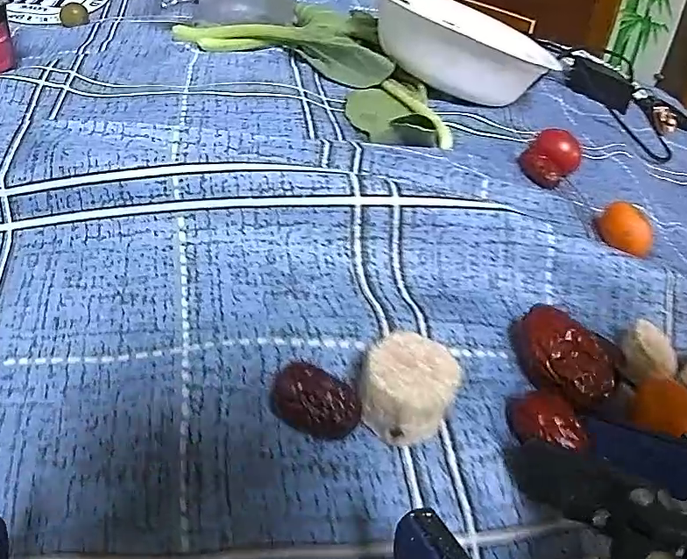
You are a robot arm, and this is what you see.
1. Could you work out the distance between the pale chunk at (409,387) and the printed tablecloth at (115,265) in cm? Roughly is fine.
~12 centimeters.
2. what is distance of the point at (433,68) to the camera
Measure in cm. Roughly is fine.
~34 centimeters.
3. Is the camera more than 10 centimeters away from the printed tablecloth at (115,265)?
Yes.
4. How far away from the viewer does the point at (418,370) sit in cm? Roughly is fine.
~16 centimeters.
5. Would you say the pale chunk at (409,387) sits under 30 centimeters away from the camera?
Yes.
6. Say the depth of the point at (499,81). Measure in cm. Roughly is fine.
~34 centimeters.
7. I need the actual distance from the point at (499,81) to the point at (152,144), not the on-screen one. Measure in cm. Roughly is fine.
~24 centimeters.
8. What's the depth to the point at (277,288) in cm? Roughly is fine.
~20 centimeters.
